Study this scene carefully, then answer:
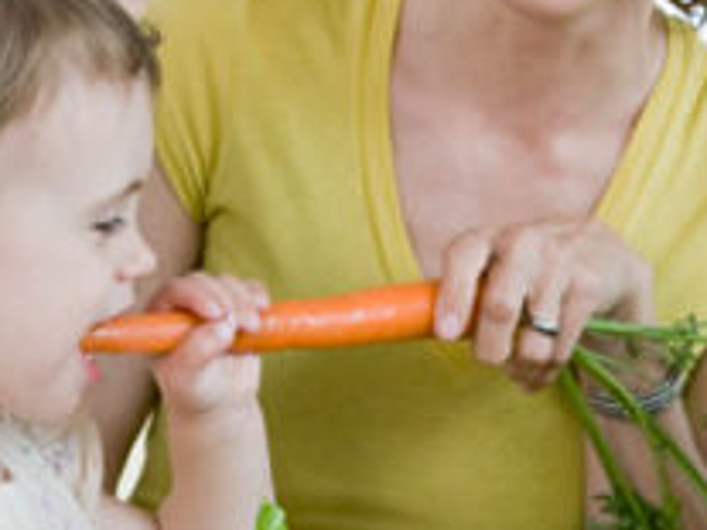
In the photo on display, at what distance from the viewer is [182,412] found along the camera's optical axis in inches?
45.5

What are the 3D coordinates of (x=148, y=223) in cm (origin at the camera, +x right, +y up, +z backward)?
(-15, 3, -146)

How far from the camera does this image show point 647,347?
4.02 feet

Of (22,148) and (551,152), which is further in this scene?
(551,152)

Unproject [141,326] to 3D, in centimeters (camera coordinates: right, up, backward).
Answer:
(-11, -3, -108)

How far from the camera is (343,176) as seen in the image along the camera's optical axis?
56.8 inches

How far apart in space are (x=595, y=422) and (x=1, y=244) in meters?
0.39

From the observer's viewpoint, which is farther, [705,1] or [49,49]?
[705,1]

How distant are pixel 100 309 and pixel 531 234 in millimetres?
248

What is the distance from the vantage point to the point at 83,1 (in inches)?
41.7

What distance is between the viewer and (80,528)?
1146mm

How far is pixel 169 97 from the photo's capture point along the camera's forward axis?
146cm

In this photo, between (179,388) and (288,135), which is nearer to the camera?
(179,388)

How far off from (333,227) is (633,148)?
9.0 inches

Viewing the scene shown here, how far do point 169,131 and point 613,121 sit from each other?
0.33m

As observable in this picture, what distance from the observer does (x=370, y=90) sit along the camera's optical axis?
1466 mm

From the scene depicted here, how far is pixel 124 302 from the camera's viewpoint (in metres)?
1.06

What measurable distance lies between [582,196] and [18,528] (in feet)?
1.87

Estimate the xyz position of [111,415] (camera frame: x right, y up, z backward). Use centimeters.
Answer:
(-17, -10, -141)

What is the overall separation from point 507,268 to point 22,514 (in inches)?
11.4

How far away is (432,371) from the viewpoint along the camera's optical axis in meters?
1.41
